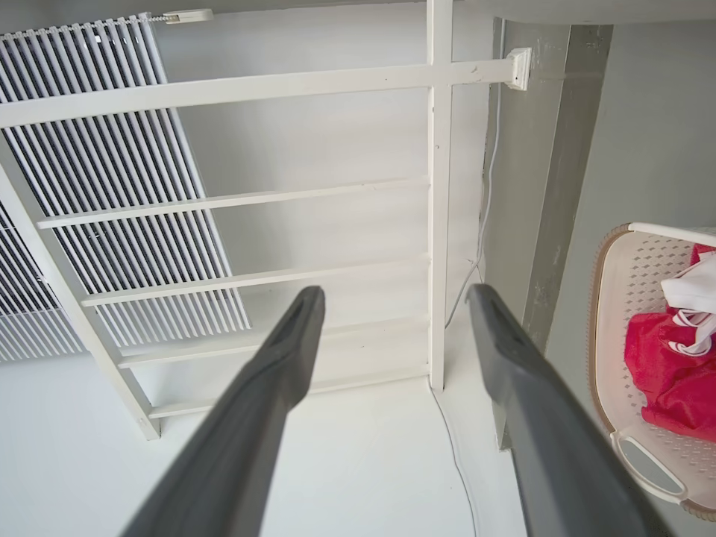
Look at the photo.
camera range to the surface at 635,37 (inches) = 19
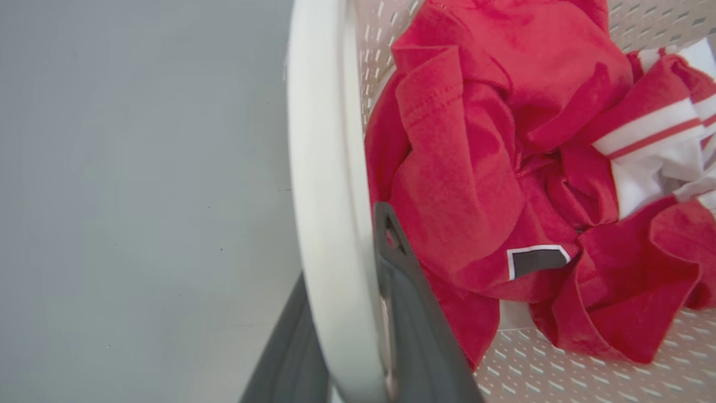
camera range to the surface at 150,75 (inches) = 8
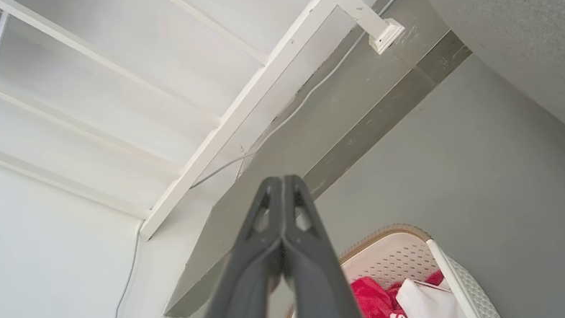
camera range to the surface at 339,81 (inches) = 35
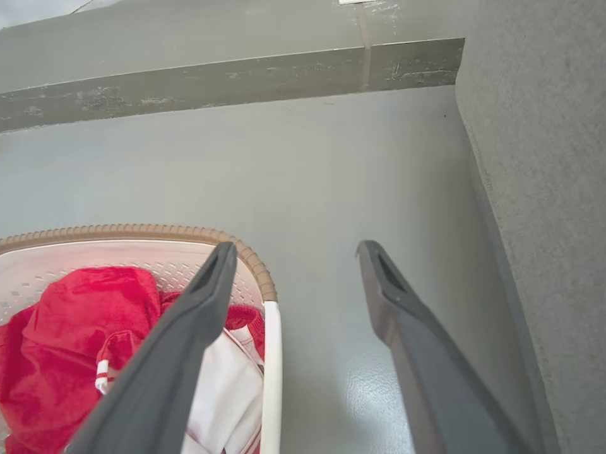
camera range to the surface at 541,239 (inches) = 8
